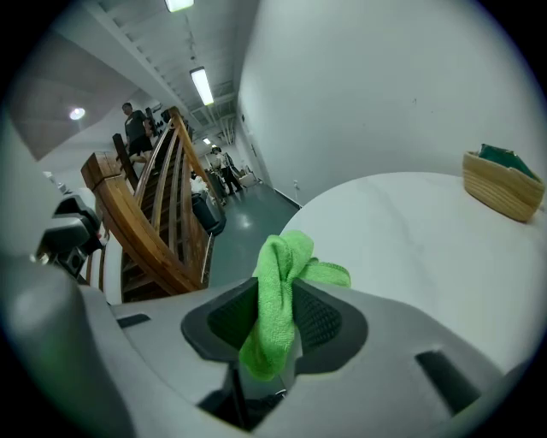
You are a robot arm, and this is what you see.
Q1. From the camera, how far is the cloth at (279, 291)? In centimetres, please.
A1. 10

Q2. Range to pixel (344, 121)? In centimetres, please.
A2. 53

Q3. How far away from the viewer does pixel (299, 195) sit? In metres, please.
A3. 1.59

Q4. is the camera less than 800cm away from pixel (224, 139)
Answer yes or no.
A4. Yes.

